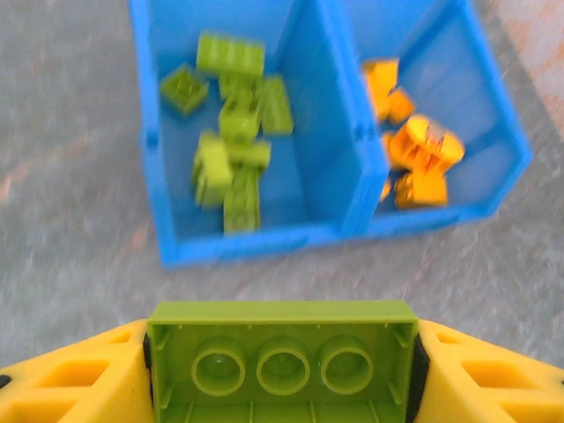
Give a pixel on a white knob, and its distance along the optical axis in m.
I don't see the white knob anywhere in the frame.
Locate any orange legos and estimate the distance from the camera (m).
(411, 155), 0.347 m
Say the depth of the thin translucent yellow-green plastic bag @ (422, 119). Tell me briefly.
I don't see a thin translucent yellow-green plastic bag.
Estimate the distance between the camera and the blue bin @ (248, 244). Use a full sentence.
The blue bin @ (248, 244) appears at a camera distance of 0.262 m.
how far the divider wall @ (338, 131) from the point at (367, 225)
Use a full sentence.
The segment joining the divider wall @ (338, 131) and the point at (367, 225) has a length of 0.078 m.
